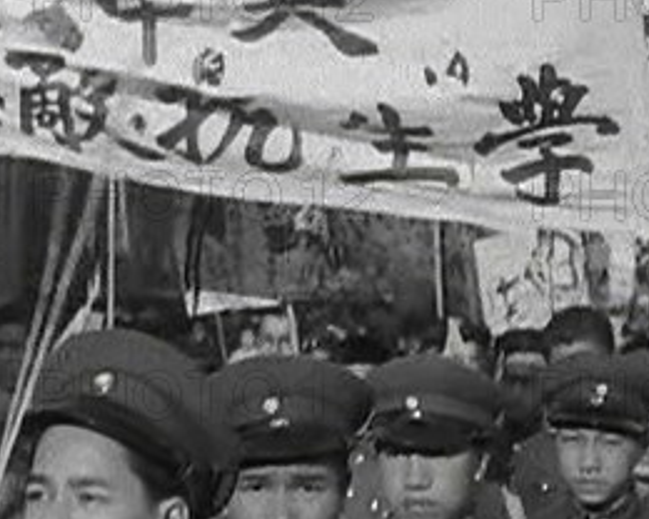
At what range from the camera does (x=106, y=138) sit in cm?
642

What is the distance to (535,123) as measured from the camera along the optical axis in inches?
261

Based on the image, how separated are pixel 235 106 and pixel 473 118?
619mm

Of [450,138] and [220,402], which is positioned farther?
[450,138]

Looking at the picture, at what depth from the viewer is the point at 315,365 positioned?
194 inches

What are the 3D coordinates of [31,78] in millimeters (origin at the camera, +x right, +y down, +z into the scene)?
(-731, -451, 6347)

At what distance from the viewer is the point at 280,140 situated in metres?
6.56

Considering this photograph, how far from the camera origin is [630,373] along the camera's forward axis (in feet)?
22.1

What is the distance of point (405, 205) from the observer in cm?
661

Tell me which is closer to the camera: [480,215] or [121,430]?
[121,430]

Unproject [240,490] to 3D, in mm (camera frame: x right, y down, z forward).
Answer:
(-152, 421, 4621)

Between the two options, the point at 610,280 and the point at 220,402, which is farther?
the point at 610,280

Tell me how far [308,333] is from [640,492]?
4.09 meters

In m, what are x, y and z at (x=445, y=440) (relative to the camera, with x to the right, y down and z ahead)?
(0.27, 0.40, 5.56)

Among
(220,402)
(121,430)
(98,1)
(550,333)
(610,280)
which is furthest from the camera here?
(610,280)

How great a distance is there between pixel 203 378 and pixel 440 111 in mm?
2918

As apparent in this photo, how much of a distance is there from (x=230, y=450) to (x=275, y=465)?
0.82m

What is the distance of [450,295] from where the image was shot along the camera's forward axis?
1648cm

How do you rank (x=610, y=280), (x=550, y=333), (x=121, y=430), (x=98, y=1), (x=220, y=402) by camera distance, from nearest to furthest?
(x=121, y=430) < (x=220, y=402) < (x=98, y=1) < (x=550, y=333) < (x=610, y=280)

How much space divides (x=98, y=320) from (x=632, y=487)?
337cm

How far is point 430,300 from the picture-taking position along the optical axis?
642 inches

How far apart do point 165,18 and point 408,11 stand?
676 millimetres

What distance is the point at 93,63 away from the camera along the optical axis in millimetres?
6453
